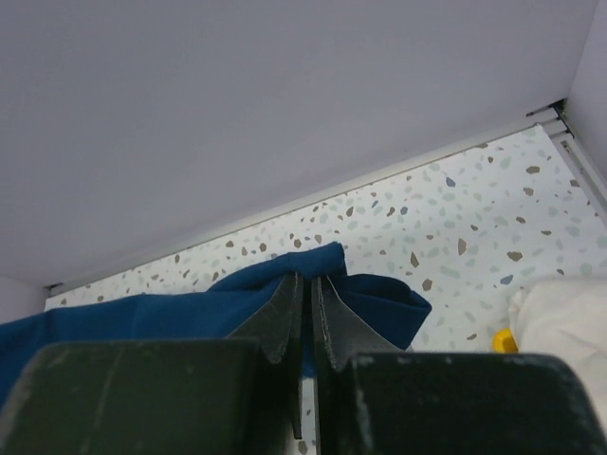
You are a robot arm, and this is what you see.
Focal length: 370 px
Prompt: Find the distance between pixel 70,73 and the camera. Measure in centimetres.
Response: Roughly 44.1 centimetres.

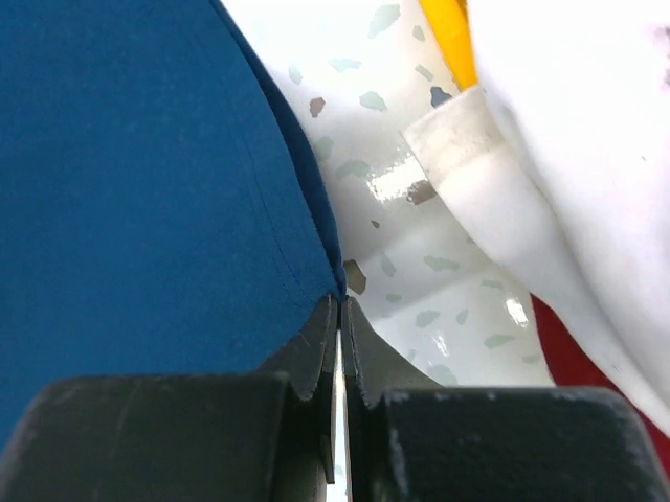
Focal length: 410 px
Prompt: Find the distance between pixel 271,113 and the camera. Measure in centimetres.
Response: Roughly 22.9 centimetres.

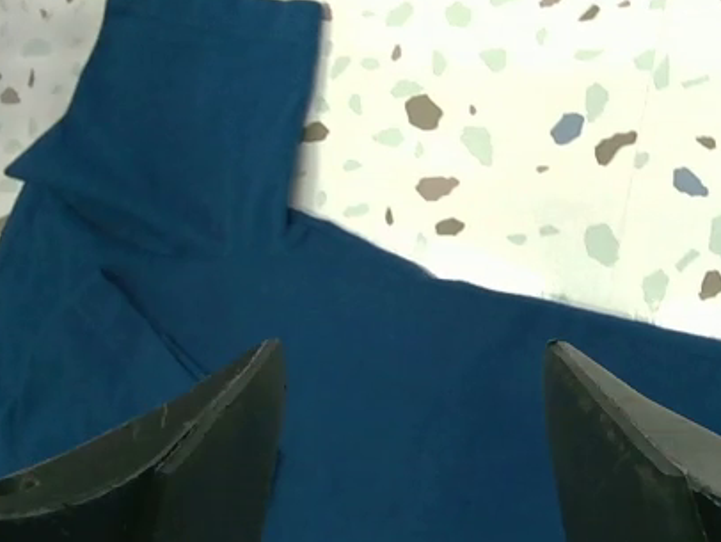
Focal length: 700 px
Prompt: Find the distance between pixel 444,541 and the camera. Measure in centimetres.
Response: Roughly 30.2 centimetres.

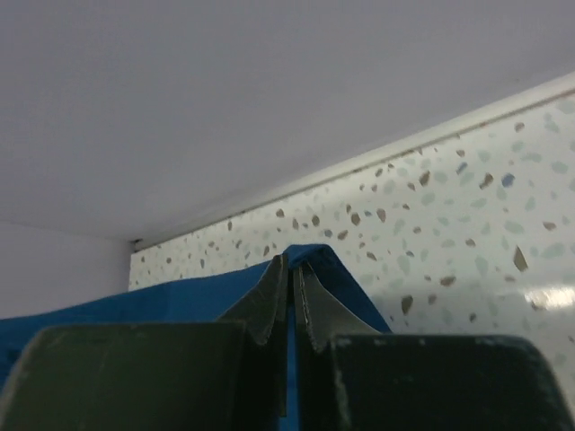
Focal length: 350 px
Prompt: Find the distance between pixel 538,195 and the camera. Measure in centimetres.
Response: Roughly 37.9 centimetres.

